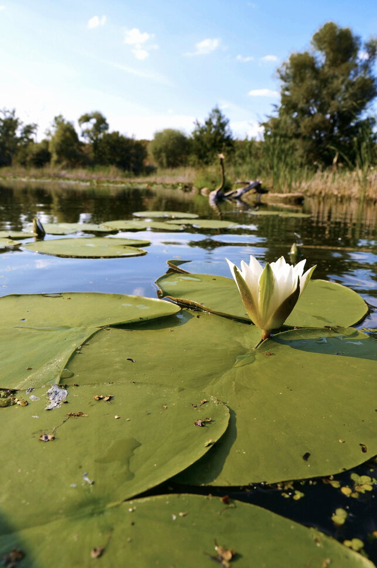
Q1. Between the white water lily flower at 270,290 and the large lily pad at 230,303, which is nearer the lens?
A1. white water lily flower

Q2. Depth to the small lily pad at 89,247, please. (in m)
A2. 0.764

Q3. I want the one farther from the camera, the point at 3,480 or the green sepal at 265,292.
A3. green sepal at 265,292

